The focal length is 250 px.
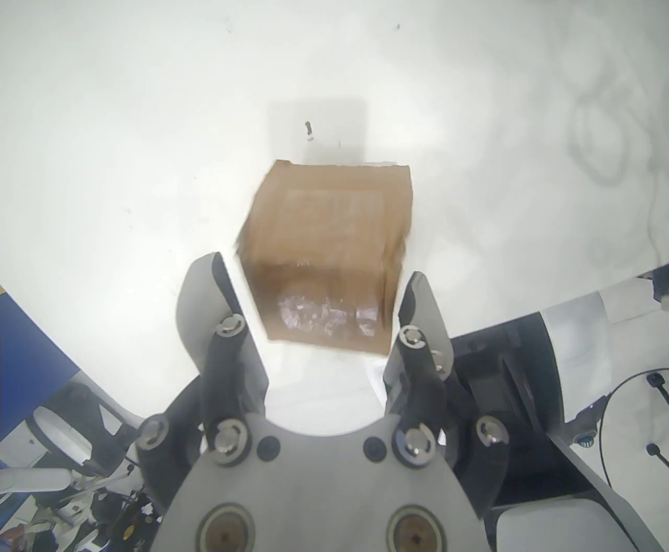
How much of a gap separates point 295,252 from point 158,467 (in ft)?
0.256

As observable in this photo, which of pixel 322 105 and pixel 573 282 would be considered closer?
pixel 322 105

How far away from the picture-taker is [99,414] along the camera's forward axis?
3.897ft

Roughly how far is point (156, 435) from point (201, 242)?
18.9cm

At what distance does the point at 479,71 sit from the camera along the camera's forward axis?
0.466 ft

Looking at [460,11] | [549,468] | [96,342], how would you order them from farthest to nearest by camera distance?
[549,468]
[96,342]
[460,11]

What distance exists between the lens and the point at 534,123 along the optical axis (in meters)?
0.149

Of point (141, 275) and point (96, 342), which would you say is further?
point (96, 342)

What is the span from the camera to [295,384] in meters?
0.295

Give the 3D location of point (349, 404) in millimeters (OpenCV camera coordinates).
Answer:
(30, 153, 297)

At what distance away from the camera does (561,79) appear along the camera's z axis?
0.443 ft

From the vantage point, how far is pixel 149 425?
0.222 feet

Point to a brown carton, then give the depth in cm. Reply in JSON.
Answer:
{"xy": [323, 245], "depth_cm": 10.2}

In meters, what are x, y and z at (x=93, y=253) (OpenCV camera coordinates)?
(-0.244, -0.024, 0.253)

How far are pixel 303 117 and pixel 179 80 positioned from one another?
0.310 ft

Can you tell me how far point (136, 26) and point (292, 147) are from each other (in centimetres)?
13.9

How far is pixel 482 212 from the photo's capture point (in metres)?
0.178

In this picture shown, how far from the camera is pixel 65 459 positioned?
1.071 m
